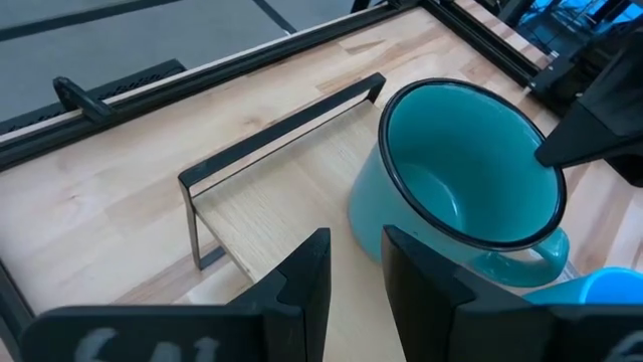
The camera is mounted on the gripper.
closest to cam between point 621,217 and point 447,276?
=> Point 447,276
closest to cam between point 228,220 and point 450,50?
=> Point 228,220
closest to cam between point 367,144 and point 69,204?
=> Point 367,144
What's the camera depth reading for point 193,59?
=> Approximately 163.6 cm
